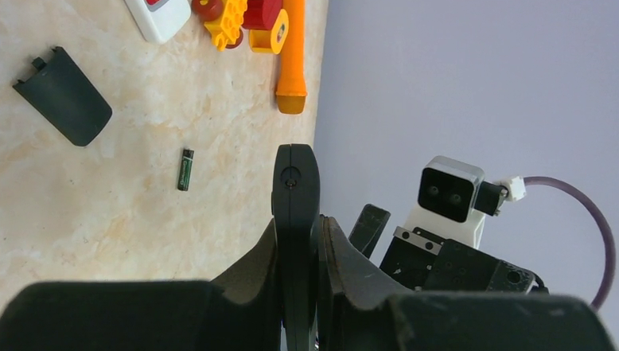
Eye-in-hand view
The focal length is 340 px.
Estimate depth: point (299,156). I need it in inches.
~4 inches
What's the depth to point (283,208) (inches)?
~4 inches
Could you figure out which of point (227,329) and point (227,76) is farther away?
Point (227,76)
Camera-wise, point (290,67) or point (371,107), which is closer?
Point (290,67)
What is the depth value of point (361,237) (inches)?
~11 inches
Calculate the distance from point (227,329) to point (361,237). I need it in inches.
~9 inches
